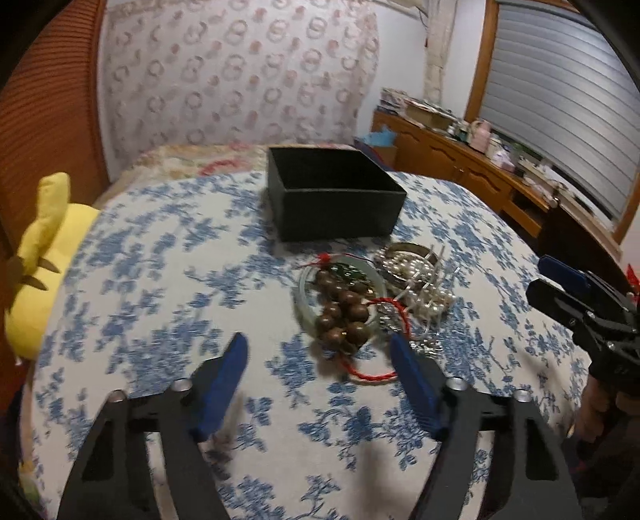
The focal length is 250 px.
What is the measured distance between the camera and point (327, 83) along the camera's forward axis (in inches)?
64.68

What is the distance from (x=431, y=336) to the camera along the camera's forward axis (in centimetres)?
18.3

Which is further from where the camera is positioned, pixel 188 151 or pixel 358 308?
pixel 188 151

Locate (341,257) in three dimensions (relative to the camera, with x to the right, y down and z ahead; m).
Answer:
(0.018, -0.013, 0.206)

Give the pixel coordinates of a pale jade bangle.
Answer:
[304,292]

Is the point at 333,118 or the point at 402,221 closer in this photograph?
the point at 402,221

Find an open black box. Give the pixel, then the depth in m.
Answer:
[336,200], 0.216 m

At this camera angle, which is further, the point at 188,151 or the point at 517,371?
the point at 188,151

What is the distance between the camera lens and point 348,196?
216 mm

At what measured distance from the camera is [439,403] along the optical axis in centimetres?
6.6

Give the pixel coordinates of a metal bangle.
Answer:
[416, 280]

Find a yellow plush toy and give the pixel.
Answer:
[44,256]

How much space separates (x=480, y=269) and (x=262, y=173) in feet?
1.090

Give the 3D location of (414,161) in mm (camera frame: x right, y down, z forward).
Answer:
(727, -855, 1662)

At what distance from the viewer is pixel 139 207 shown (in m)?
0.257

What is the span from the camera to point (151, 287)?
17.6 cm

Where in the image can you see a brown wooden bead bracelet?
[342,314]

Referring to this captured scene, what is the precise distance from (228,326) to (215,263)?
68 mm

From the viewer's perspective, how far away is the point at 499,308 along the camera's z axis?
0.214 m

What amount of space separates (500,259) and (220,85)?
6.881ft

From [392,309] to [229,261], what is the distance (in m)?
0.146

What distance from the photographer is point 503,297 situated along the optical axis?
0.750ft
